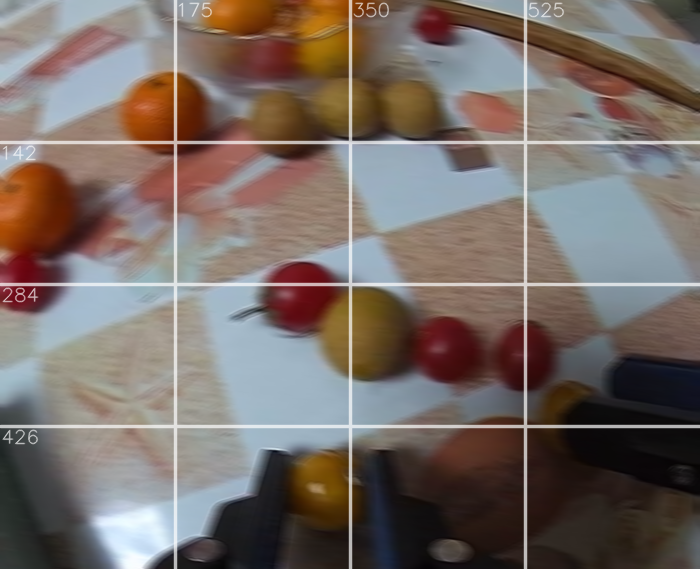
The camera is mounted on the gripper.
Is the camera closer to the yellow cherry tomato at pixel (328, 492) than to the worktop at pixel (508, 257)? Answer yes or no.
Yes.
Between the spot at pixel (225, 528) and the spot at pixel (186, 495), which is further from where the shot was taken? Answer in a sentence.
The spot at pixel (186, 495) is farther.
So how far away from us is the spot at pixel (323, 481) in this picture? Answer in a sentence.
I'd estimate 10.2 cm.
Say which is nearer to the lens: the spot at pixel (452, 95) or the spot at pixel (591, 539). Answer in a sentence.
The spot at pixel (591, 539) is closest.
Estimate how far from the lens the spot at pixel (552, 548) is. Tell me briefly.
11.2 cm, roughly.
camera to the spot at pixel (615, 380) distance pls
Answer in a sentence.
It's roughly 12.5 cm from the lens.
